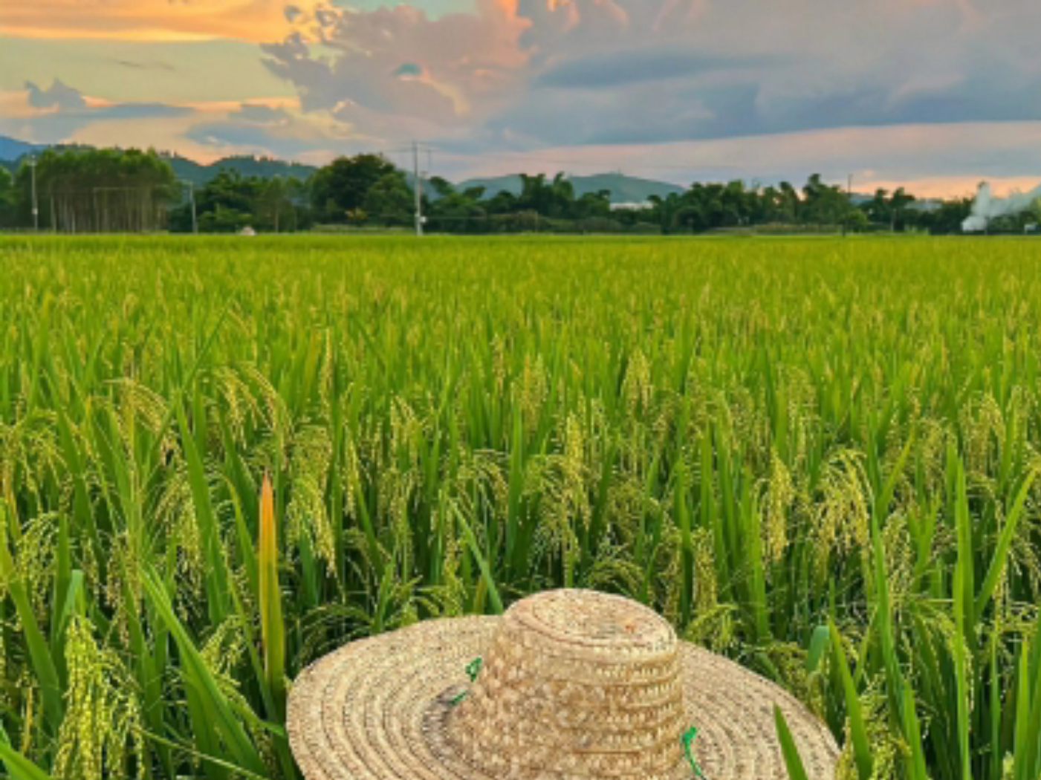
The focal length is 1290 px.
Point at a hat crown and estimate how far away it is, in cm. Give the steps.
Position in the image: (576, 697)
Edges: (448, 726), (679, 679)
Apparent size = sqrt((679 - 448)^2 + (726 - 679)^2) = 236 px
Real size ≈ 17.8 cm
Distance from the camera = focal length * real size / apparent size = 1290 * 17.8 / 236 = 97.3 cm
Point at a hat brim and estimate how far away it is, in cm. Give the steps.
Position in the image: (414, 759)
Edges: (287, 712), (834, 743)
Apparent size = sqrt((834 - 287)^2 + (743 - 712)^2) = 548 px
Real size ≈ 41.5 cm
Distance from the camera = focal length * real size / apparent size = 1290 * 41.5 / 548 = 97.7 cm
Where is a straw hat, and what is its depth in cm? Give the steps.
Position in the image: (545, 714)
Edges: (290, 706), (825, 729)
Apparent size = sqrt((825 - 290)^2 + (729 - 706)^2) = 535 px
Real size ≈ 40.4 cm
Distance from the camera = focal length * real size / apparent size = 1290 * 40.4 / 535 = 97.4 cm
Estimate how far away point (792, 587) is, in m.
1.012
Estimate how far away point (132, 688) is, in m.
0.978
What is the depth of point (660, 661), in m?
0.971
